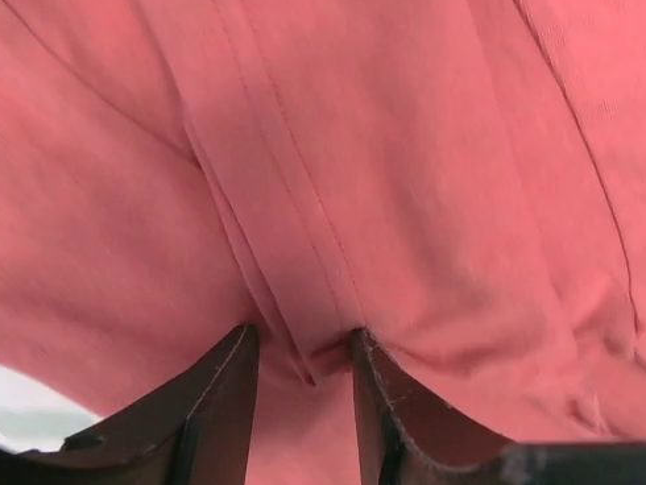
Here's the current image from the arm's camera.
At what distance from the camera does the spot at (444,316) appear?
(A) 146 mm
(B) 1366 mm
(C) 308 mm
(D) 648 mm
A
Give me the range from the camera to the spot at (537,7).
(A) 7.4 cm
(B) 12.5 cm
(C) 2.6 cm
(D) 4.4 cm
B
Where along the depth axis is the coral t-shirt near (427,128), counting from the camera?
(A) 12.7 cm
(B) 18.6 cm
A
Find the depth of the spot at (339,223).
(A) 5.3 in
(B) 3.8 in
A
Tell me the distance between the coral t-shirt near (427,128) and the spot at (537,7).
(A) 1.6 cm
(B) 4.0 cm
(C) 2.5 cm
B
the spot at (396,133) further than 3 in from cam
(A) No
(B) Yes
B
